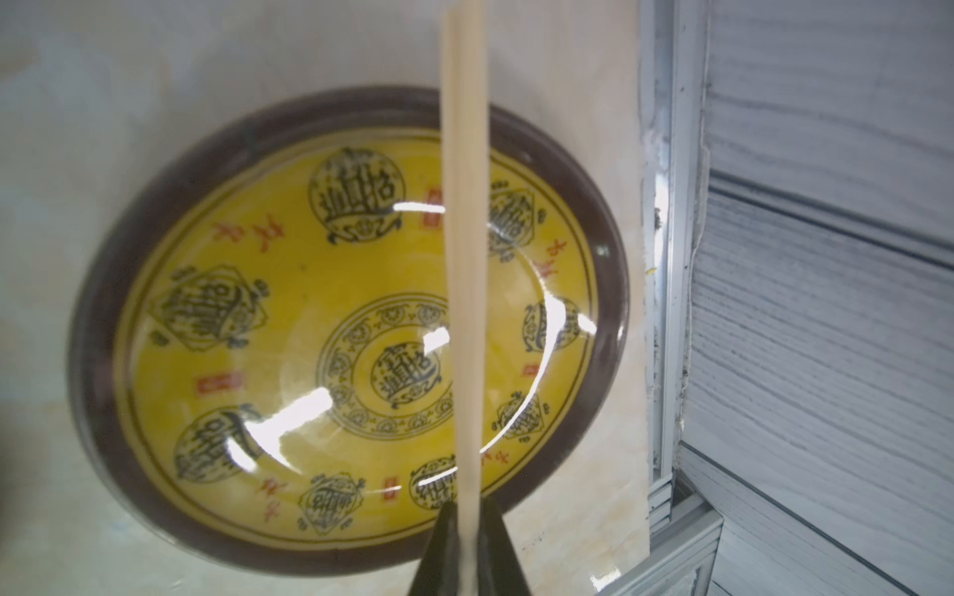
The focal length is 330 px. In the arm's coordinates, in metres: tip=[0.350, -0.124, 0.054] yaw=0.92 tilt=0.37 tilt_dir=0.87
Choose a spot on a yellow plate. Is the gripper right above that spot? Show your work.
Yellow plate: at (94, 336)
Spot straight below the gripper: (438, 416)
Error right in the image ≈ -0.076 m
Error up in the image ≈ 0.052 m
Image right, in the arm's axes = (cos(yaw), sin(yaw)) = (cos(0.92), sin(0.92)) = (0.606, 0.796)
Image up, in the arm's axes = (-sin(yaw), cos(yaw)) = (-0.796, 0.606)
Move = error right · image right + error up · image up = -0.076 · (0.606, 0.796) + 0.052 · (-0.796, 0.606) = (-0.087, -0.029) m
New position = tip + move = (0.350, -0.124) + (-0.087, -0.029) = (0.263, -0.153) m
Length of the move = √((-0.087)² + (-0.029)²) = 0.092 m
Lined up (within 0.02 m)? 0.092 ≥ 0.02, so no
